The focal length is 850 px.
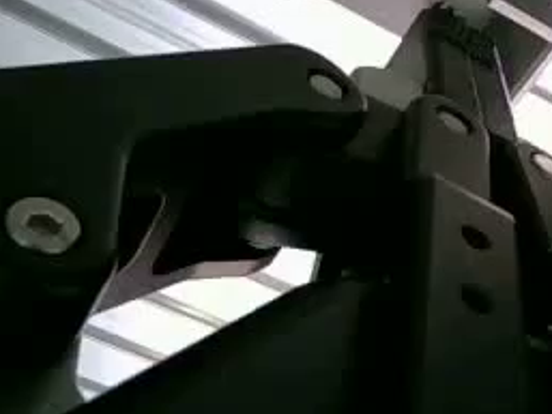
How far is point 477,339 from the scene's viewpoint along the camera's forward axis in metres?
0.082

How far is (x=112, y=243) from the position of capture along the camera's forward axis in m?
0.083

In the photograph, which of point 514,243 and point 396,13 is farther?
point 396,13

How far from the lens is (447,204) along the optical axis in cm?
10.0

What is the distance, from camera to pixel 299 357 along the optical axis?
8.0 cm

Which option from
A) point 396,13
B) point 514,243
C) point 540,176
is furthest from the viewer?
point 396,13

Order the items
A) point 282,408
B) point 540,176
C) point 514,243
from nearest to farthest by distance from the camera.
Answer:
point 282,408 → point 514,243 → point 540,176

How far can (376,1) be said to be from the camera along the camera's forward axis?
1.071 feet

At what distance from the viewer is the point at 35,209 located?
82 millimetres

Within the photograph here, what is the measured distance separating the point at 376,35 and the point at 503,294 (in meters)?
0.266

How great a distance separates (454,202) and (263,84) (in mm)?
30

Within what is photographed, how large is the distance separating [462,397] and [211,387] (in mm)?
22

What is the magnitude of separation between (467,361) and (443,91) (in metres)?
0.074

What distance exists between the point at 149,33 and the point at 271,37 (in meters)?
0.051

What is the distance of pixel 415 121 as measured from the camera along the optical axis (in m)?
0.123

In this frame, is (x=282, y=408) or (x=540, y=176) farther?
(x=540, y=176)

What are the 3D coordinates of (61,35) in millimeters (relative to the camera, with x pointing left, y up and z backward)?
(88, 72, -359)

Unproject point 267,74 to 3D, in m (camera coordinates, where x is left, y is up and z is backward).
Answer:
(0.001, 0.018, -0.116)

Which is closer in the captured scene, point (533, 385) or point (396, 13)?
point (533, 385)

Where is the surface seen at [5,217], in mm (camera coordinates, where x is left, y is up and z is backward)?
(24, -1, -80)

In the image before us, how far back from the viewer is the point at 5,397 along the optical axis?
0.259ft

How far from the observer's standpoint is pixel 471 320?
8.4 cm

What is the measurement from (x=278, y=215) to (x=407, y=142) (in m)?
0.021
